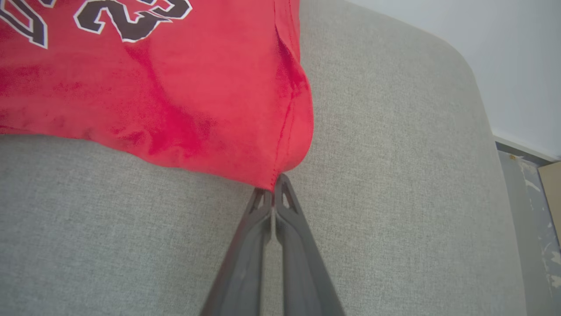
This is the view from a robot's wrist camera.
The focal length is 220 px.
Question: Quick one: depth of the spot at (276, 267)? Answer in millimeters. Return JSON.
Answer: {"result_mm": 158}

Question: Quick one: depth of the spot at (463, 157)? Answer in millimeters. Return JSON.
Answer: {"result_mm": 244}

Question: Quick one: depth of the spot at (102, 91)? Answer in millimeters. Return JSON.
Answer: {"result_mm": 160}

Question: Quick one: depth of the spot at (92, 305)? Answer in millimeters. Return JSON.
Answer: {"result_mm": 131}

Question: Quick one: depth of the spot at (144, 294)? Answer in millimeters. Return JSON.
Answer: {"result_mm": 139}

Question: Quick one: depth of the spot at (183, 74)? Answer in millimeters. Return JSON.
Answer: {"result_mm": 165}

